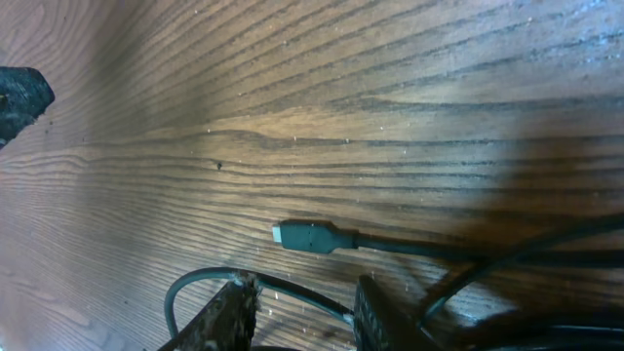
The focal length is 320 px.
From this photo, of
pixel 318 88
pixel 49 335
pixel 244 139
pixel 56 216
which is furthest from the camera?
pixel 49 335

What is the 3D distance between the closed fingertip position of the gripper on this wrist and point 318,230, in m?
0.037

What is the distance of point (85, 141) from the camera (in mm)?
251

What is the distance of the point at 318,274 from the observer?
0.436ft

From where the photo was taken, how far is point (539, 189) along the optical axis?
8.5cm

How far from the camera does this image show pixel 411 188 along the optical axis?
106 mm

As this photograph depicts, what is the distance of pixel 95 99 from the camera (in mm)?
231

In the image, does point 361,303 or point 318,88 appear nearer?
point 361,303

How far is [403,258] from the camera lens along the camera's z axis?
0.362 ft

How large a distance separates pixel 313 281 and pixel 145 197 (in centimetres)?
13.4

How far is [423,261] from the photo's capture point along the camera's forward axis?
0.106 meters

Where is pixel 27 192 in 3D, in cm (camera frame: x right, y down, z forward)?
(-32.4, 2.1, 36.1)

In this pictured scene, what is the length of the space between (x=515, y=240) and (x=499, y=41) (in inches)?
2.21

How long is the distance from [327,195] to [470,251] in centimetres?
5.3

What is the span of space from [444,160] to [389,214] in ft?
0.087

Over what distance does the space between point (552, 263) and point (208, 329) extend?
9.0 cm

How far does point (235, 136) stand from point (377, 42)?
78 mm

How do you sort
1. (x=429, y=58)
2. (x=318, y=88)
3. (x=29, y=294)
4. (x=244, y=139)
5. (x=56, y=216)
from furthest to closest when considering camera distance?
(x=29, y=294)
(x=56, y=216)
(x=244, y=139)
(x=318, y=88)
(x=429, y=58)

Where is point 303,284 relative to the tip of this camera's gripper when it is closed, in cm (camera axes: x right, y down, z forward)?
(-0.2, 1.3, 4.3)

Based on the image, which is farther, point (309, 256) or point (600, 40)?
point (309, 256)

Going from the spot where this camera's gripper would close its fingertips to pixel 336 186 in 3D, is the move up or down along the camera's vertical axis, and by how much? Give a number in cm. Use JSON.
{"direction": "up", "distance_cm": 3.0}

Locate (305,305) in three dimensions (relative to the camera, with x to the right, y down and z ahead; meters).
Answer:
(-0.002, 0.058, 0.139)

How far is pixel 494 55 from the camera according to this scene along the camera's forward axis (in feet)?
0.287

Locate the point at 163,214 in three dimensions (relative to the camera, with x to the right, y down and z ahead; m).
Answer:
(-0.091, 0.025, 0.197)

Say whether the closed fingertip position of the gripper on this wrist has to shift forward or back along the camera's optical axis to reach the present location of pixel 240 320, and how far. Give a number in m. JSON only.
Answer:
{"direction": "back", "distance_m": 0.024}

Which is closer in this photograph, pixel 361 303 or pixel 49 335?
pixel 361 303

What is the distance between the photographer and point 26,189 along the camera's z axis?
0.360m
